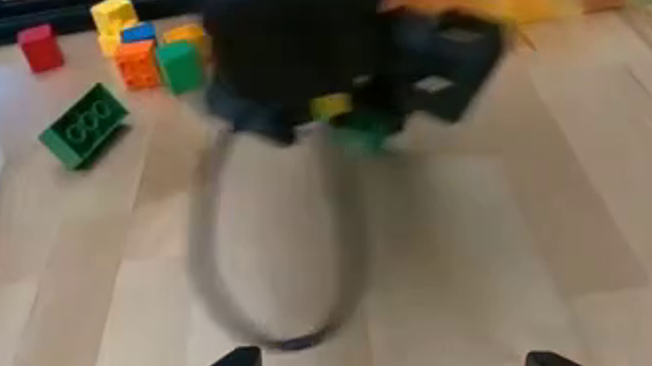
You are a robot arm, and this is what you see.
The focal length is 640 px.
Prompt: I'm wondering whether the green block near column 83, row 128 is less wide than 2 in.
a. Yes
b. No
Response: a

Prompt: So how far away from us is the green block near column 83, row 128 in this picture?
a. 18 in
b. 12 in
Response: a

